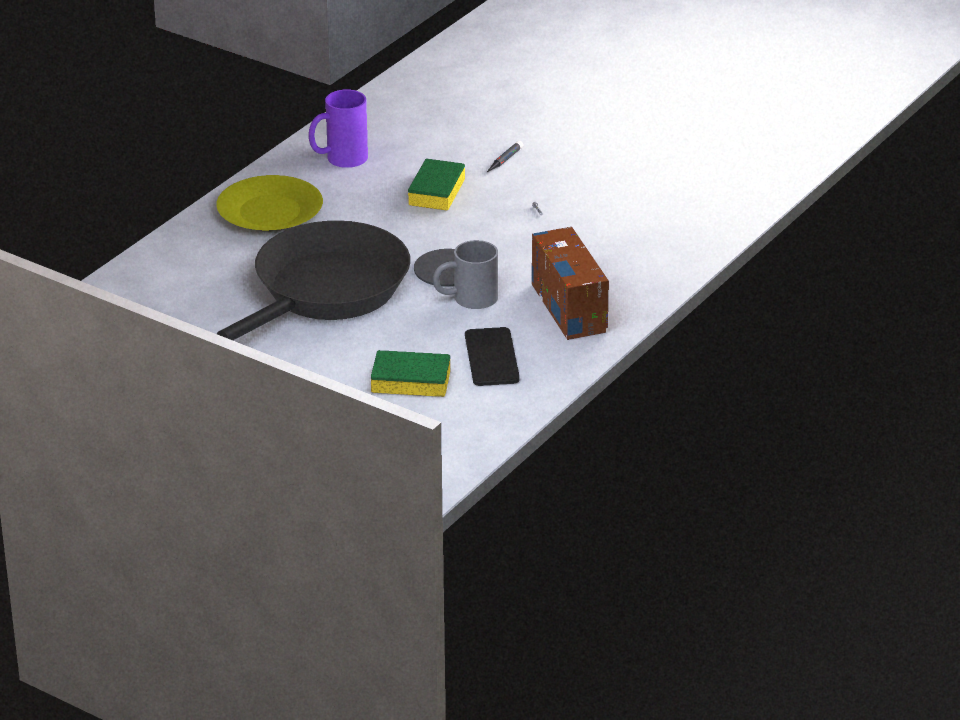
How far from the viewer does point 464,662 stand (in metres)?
4.964

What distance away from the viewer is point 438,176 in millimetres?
4903

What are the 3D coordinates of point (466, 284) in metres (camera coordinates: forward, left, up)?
(4.613, 0.021, 0.115)

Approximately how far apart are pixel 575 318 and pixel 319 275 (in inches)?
16.96

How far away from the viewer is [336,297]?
465.6 centimetres

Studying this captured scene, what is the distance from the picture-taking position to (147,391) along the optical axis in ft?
14.392

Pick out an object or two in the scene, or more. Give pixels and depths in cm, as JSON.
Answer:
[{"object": "box", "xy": [570, 283], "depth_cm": 451.9}, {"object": "mug", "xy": [472, 274], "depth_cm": 459.9}]

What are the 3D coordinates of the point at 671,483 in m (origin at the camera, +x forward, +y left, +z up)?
(5.367, -0.339, -0.219)

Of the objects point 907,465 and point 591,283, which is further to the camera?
point 907,465

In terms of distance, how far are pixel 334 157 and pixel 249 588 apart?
85.1 cm

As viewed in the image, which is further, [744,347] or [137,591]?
[744,347]

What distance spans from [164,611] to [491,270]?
28.34 inches

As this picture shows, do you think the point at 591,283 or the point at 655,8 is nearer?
the point at 591,283

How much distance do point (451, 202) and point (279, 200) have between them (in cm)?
27.8

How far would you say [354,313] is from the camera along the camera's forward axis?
15.110ft

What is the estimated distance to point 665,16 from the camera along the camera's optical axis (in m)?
5.420

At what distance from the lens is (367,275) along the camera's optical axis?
4.707m

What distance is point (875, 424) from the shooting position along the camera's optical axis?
18.088ft
